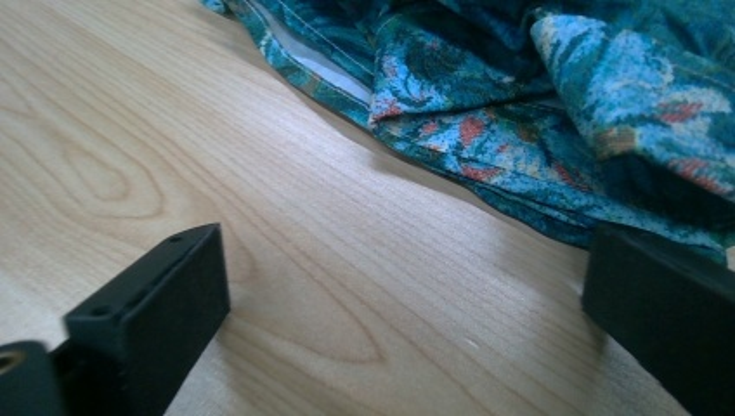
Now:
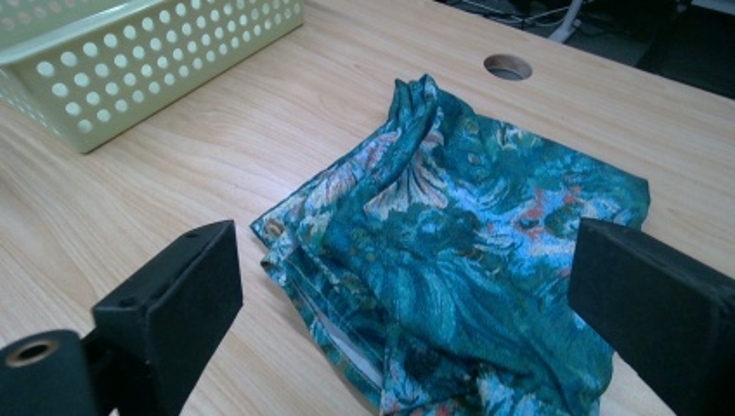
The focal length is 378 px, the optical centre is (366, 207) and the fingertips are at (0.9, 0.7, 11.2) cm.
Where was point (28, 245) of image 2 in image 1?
out of view
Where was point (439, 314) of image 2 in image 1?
out of view
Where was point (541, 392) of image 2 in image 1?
[654, 28]
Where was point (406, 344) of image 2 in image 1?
[408, 36]
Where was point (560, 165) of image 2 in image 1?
out of view
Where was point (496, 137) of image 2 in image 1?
out of view
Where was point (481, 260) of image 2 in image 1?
out of view
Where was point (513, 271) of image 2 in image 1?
out of view
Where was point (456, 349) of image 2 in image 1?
out of view
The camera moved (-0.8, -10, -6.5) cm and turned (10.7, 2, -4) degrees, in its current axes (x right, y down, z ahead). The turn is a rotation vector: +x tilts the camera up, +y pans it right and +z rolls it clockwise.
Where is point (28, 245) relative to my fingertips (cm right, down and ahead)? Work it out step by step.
Same point in image 1: out of view, so can't triangulate
Estimated depth ≈ 23.8 cm
Right of the camera ≈ -21.5 cm
Down from the camera ≈ 2.4 cm
From the fingertips = (right, down, depth) − fingertips = (-21.5, 2.4, 23.8) − (0.9, 0.7, 11.2) = (-22.4, 1.7, 12.6) cm
Would the fingertips close on that exact spot? no
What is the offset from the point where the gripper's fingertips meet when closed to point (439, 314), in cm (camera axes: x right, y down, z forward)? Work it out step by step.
Same point in image 1: out of view, so can't triangulate
Estimated depth ≈ 17.6 cm
Right of the camera = (x − centre x) × depth ÷ focal length = (439 − 366) × 17.6 ÷ 378 = 3.4 cm
Down from the camera = (y − centre y) × depth ÷ focal length = (314 − 207) × 17.6 ÷ 378 = 5.0 cm
From the fingertips = (right, down, depth) − fingertips = (3.4, 5.0, 17.6) − (0.9, 0.7, 11.2) = (2.5, 4.3, 6.4) cm
Would the fingertips close on that exact spot? no
